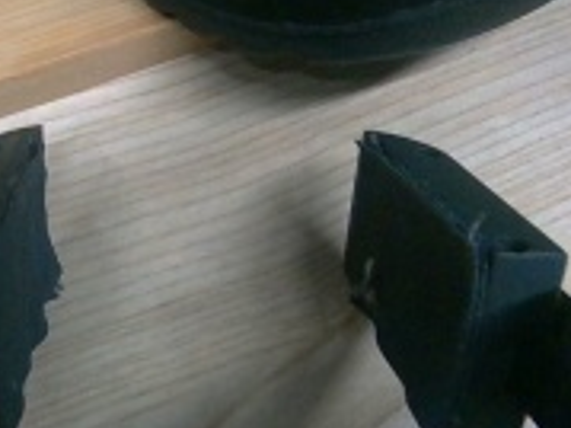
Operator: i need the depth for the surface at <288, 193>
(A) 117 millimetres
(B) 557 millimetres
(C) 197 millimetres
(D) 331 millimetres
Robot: (A)
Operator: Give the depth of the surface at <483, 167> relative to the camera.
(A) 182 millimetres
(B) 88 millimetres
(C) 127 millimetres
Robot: (C)
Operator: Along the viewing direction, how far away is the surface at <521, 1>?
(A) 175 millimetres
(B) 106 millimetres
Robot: (B)
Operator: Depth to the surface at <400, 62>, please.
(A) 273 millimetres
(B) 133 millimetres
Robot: (B)
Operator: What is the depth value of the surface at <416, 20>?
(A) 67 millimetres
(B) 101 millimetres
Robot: (B)
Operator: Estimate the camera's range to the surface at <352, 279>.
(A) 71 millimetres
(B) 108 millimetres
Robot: (B)
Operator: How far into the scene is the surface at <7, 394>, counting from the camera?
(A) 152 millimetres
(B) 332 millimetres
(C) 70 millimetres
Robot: (C)
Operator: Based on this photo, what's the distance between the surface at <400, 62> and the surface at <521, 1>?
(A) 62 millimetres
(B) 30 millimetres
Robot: (B)
